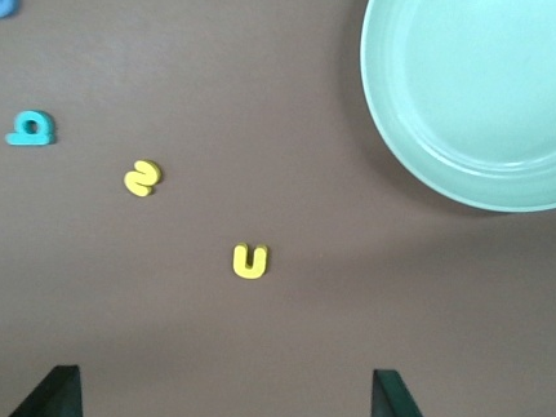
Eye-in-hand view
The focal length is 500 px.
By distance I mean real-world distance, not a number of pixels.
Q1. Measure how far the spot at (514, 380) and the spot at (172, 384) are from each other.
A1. Roughly 10.2 in.

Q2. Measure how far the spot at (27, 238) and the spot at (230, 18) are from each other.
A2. Roughly 9.0 in.

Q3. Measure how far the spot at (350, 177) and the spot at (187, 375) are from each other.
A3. Roughly 8.0 in.

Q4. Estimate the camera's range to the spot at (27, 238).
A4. Roughly 15.0 in.

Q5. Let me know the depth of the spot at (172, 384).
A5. Roughly 15.8 in.

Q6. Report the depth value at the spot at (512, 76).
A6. Roughly 12.6 in.

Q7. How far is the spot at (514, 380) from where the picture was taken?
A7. Roughly 14.6 in.

